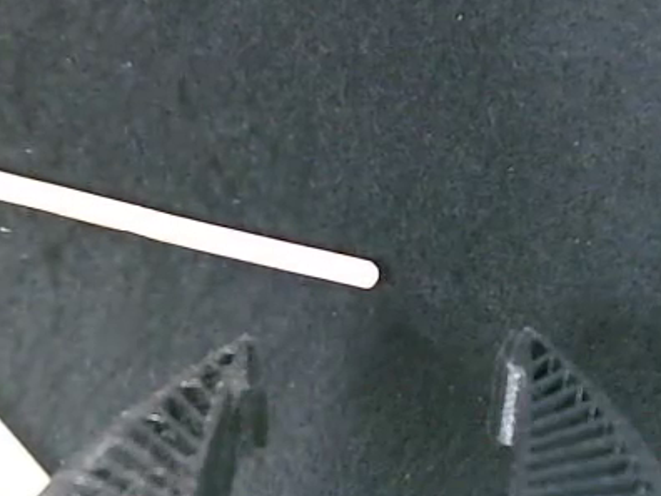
- point 618,431 ↔ the single chopstick at 136,216 distance: 4.0 in
- point 171,445 ↔ point 409,94 distance: 3.6 in
- camera-nearest of the single chopstick at 136,216 and point 171,445: point 171,445
- point 655,127 distance from lens: 6.3 in
- point 246,331 to point 618,431 depth separation: 2.0 in
